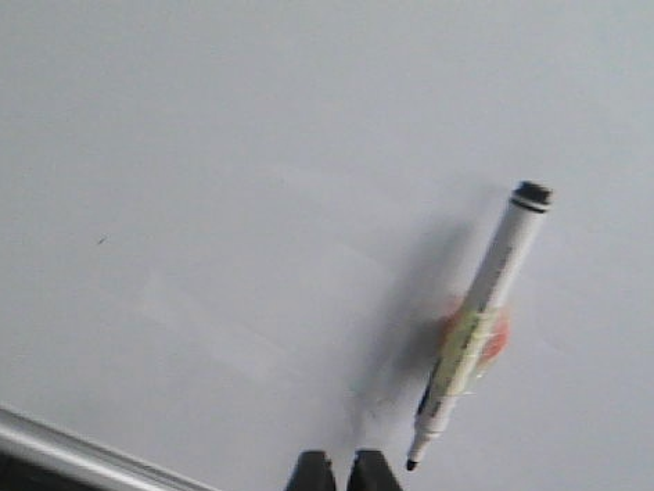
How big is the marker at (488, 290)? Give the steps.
True size ≈ 13.4 cm
Edges: (411, 469), (536, 183)
Size in pixels = √((536 − 411)² + (469 − 183)²) = 312 px
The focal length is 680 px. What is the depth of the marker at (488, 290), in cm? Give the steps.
Depth = focal length × true size / size in pixels = 680 × 13.4 / 312 = 29.2 cm
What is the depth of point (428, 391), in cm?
29.1
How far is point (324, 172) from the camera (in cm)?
26.2
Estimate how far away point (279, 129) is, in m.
0.253
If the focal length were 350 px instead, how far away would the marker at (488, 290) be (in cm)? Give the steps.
Depth = focal length × true size / size in pixels = 350 × 13.4 / 312 = 15.0 cm
